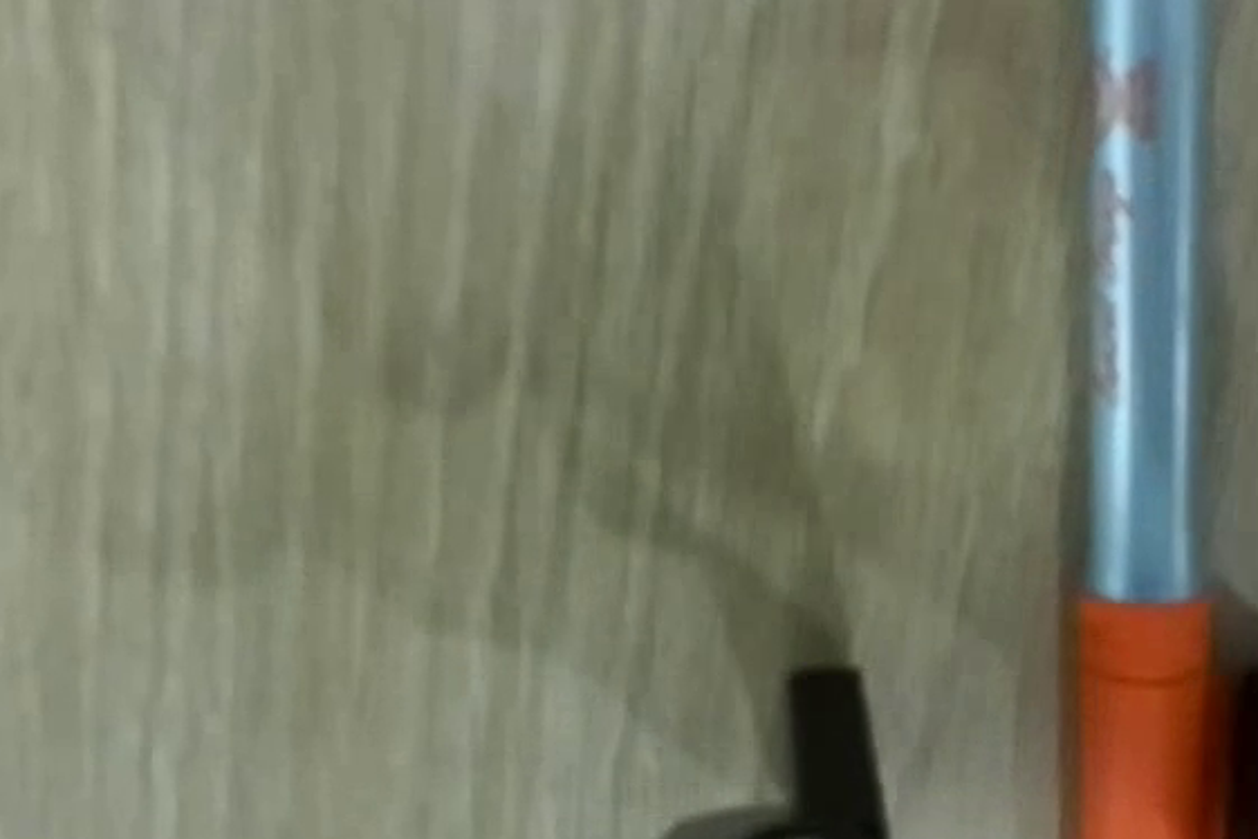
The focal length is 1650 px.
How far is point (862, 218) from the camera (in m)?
0.146
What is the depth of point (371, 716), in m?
0.163
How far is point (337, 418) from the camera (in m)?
0.152
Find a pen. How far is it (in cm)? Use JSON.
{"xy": [1149, 723], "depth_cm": 15.5}
